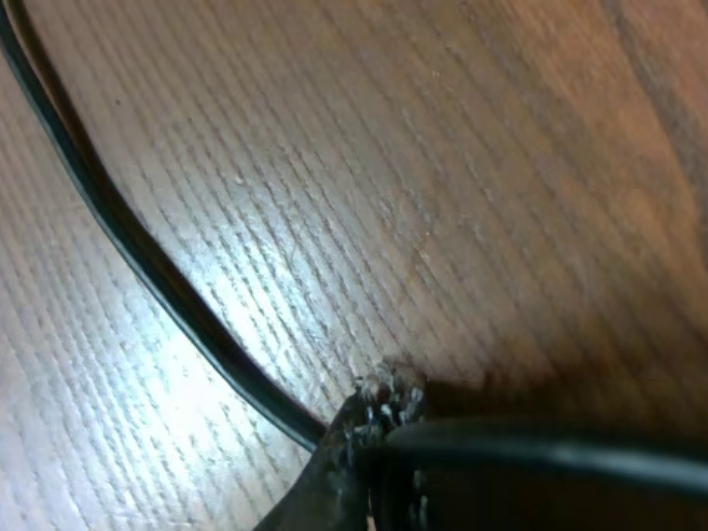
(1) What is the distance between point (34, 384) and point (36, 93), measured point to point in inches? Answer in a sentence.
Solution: Taking depth into account, point (34, 384) and point (36, 93) are 3in apart.
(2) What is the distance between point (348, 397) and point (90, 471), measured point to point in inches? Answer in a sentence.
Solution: Taking depth into account, point (348, 397) and point (90, 471) are 3in apart.
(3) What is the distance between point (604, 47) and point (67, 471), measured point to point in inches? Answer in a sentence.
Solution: Taking depth into account, point (604, 47) and point (67, 471) are 6in apart.
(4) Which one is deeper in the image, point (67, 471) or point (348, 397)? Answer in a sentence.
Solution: Of point (348, 397) and point (67, 471), the more distant from the viewpoint is point (67, 471).
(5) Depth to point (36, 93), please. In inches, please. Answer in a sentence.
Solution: As far as I can tell, point (36, 93) is 5in from the camera.
